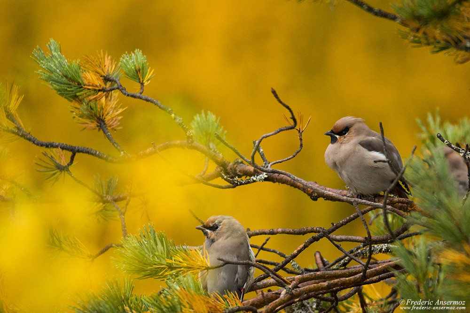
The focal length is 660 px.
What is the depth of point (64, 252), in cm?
83.2
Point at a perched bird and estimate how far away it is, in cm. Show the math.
Position in the image: (364, 158)
Edges: (331, 128), (407, 197)
Apparent size = sqrt((407 - 331)**2 + (197 - 128)**2) = 103 px
Real size ~ 14.5 cm
Depth = focal length * real size / apparent size = 660 * 14.5 / 103 = 92.9 cm
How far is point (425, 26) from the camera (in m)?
0.683
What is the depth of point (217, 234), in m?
0.856
